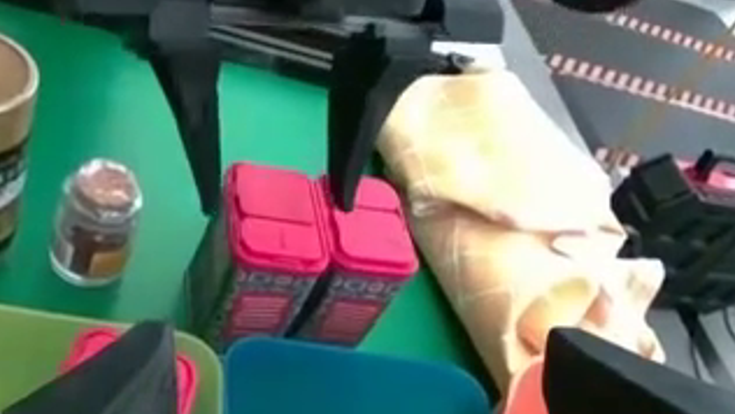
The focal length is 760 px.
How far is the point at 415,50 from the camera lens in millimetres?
318

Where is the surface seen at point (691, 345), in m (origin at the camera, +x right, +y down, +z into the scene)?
(0.846, 0.365, 2.053)

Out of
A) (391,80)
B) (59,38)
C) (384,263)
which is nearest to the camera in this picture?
(391,80)

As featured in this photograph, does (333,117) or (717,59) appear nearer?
(333,117)

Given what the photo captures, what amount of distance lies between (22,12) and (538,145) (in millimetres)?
376

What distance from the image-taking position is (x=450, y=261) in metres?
0.483

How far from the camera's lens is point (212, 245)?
1.219 feet

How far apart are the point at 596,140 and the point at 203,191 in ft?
7.904

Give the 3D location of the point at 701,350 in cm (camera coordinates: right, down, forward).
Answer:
(87.0, 37.7, 205.4)

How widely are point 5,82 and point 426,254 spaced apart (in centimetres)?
28.7

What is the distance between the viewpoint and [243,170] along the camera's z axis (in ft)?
1.210

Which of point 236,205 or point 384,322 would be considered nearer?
point 236,205

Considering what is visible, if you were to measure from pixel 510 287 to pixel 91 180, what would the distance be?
0.244 meters

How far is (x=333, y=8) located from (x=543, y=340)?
0.844 feet

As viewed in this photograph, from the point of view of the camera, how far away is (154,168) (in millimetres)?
466

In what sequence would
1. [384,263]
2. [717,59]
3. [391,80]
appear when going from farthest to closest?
[717,59] → [384,263] → [391,80]

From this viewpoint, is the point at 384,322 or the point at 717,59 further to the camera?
the point at 717,59

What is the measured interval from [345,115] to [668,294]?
1.886m

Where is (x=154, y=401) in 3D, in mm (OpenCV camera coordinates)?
(-26, 24, 90)

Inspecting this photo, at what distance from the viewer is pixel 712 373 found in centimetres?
201.1

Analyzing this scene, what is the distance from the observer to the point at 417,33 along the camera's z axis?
0.324 m

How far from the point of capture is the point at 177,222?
1.451 ft

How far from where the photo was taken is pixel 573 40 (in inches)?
121.26
